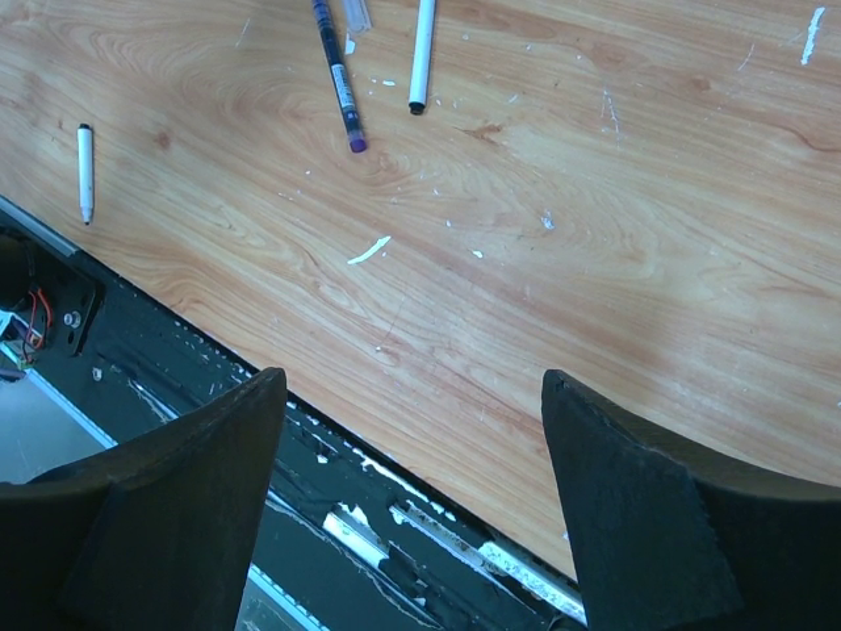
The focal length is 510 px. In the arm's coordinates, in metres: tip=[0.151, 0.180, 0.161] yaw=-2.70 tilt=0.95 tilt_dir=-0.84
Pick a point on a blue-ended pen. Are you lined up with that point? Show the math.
Blue-ended pen: at (334, 66)
Where the gripper would land if it went straight down: (508, 354)
Offset right in the image ≈ -0.110 m
Offset up in the image ≈ 0.184 m
Image right, in the arm's axes = (cos(yaw), sin(yaw)) = (cos(-2.70), sin(-2.70)) = (-0.904, -0.427)
Image up, in the arm's axes = (-sin(yaw), cos(yaw)) = (0.427, -0.904)
Move = offset right × image right + offset up × image up = -0.110 × (-0.904, -0.427) + 0.184 × (0.427, -0.904) = (0.178, -0.119) m
Target = tip + move = (0.151, 0.180) + (0.178, -0.119) = (0.329, 0.061) m
Distance to move = √(0.178² + (-0.119)²) = 0.214 m
Lined up (within 0.02 m)? 0.214 ≥ 0.02, so no
